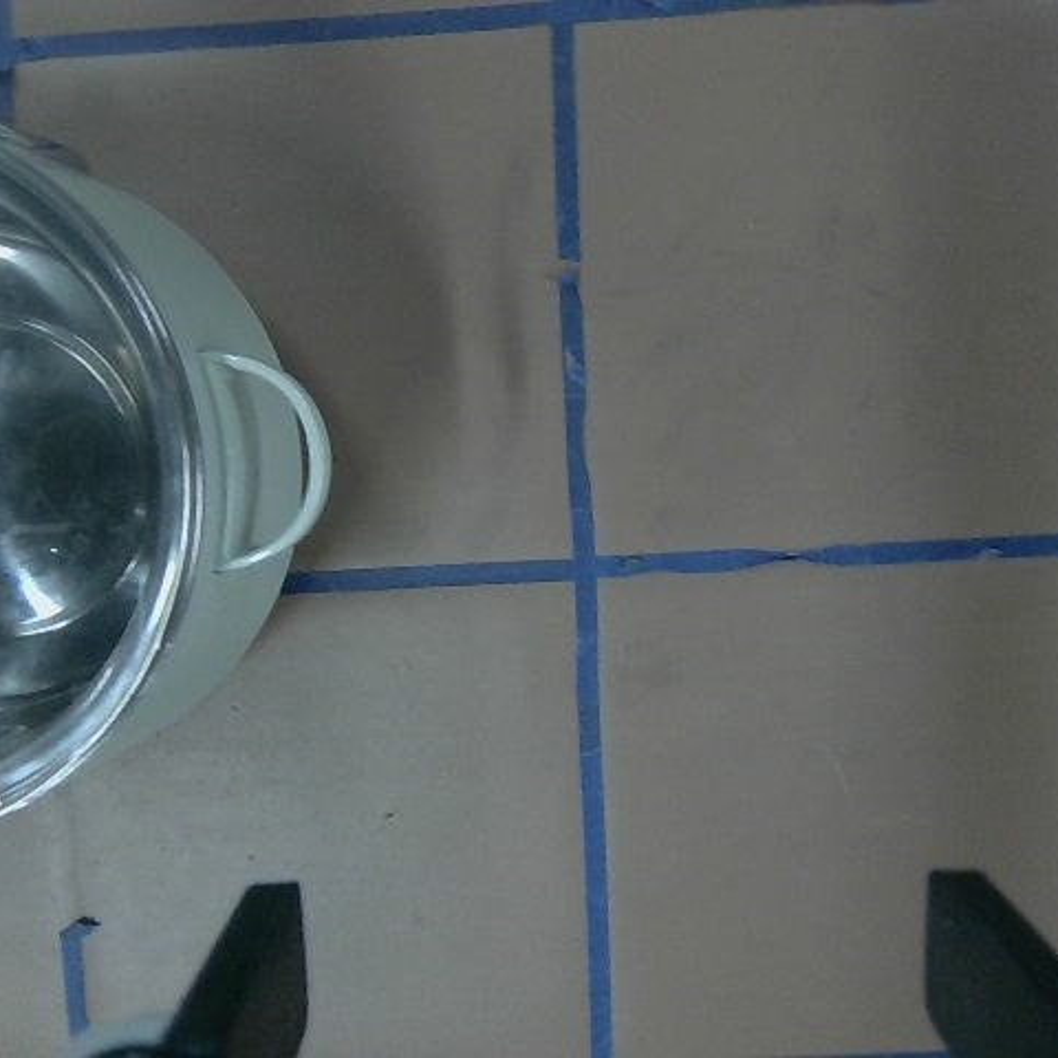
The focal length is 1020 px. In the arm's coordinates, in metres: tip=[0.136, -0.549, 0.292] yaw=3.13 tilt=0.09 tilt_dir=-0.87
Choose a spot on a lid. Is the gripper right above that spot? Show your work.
Lid: pixel (9, 483)
Spot straight below the gripper: (599, 641)
Offset right in the image ≈ -0.238 m
Offset up in the image ≈ 0.074 m
Image right, in the arm's axes = (cos(yaw), sin(yaw)) = (cos(3.13), sin(3.13)) = (-1.000, 0.012)
Image up, in the arm's axes = (-sin(yaw), cos(yaw)) = (-0.012, -1.000)
Move = offset right × image right + offset up × image up = -0.238 × (-1.000, 0.012) + 0.074 × (-0.012, -1.000) = (0.237, -0.077) m
New position = tip + move = (0.136, -0.549) + (0.237, -0.077) = (0.373, -0.626) m
Length of the move = √(0.237² + (-0.077)²) = 0.249 m
Lined up (within 0.02 m)? 0.249 ≥ 0.02, so no
